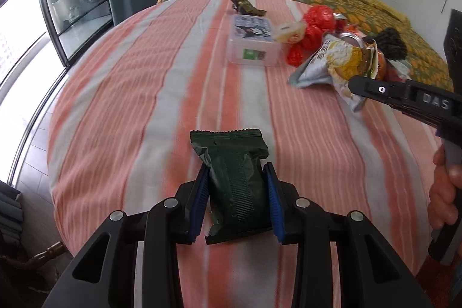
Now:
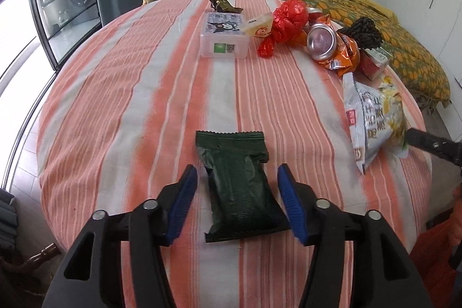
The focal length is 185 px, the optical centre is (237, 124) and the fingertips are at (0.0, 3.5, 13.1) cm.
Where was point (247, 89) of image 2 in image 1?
[280, 100]
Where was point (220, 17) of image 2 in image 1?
[247, 21]
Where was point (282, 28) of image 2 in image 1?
[311, 35]
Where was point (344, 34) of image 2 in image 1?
[370, 43]
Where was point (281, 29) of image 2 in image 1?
[310, 36]
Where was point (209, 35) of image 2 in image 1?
[239, 40]
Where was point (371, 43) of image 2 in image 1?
[398, 55]
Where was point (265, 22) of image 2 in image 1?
[298, 29]
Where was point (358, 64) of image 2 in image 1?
[384, 76]
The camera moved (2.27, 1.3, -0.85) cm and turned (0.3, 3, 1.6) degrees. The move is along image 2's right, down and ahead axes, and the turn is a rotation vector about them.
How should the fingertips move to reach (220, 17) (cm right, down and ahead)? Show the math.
Same point in image 1: (247, 21)
Lens distortion: too large to triangulate
Estimated depth ≈ 23.2 cm
Right of the camera ≈ -2.5 cm
Down from the camera ≈ -15.3 cm
From the fingertips = (right, down, depth) - fingertips = (-2.5, -15.3, 23.2) - (0.0, 3.5, 13.1) = (-2.5, -18.8, 10.1) cm
Between the fingers? no
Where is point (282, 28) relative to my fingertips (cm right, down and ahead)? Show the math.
Same point in image 1: (311, 35)
Lens distortion: too large to triangulate
Estimated depth ≈ 22.5 cm
Right of the camera ≈ 6.2 cm
Down from the camera ≈ -13.4 cm
From the fingertips = (right, down, depth) - fingertips = (6.2, -13.4, 22.5) - (0.0, 3.5, 13.1) = (6.2, -16.9, 9.4) cm
Between the fingers? no
